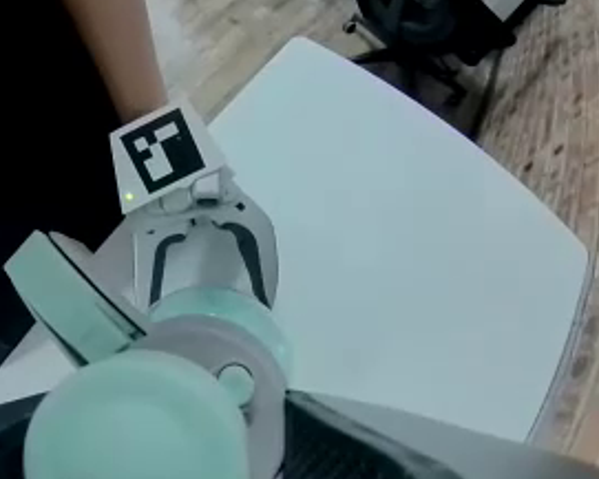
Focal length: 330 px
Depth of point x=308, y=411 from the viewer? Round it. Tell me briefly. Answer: Relative to the camera, point x=308, y=411 sits at a depth of 8 centimeters.
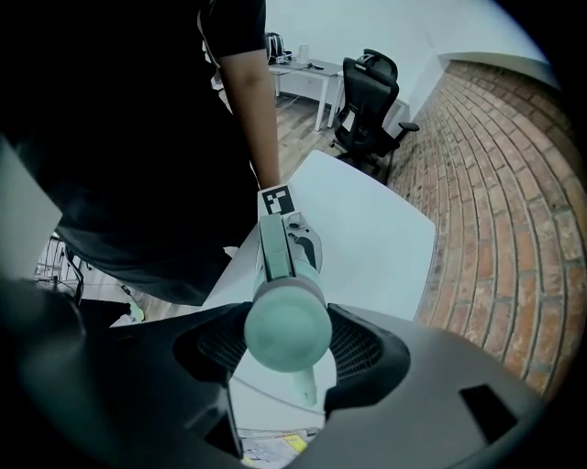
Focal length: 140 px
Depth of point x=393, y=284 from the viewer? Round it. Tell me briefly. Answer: Relative to the camera, point x=393, y=284 sits at a depth of 36 centimeters.
